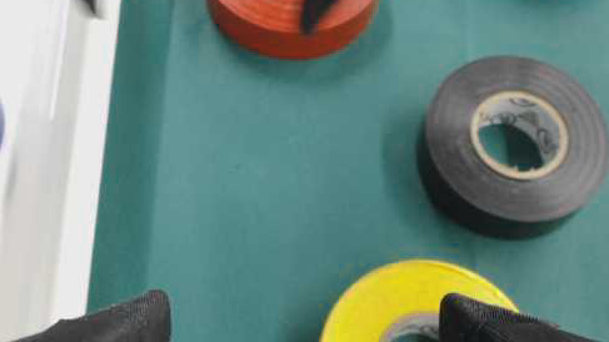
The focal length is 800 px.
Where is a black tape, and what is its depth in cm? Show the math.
Location: (492, 202)
Edge pixels: (425, 123), (607, 174)
Apparent size = √((607 − 425)² + (174 − 123)²) = 189 px
True size ≈ 6.9 cm
Distance from the camera = focal length × true size ÷ apparent size = 800 × 6.9 ÷ 189 = 29.2 cm
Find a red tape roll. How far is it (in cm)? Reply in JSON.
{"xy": [258, 15], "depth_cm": 30.4}
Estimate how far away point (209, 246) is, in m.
0.29
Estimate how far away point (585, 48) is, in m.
0.33
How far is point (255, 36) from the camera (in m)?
0.31
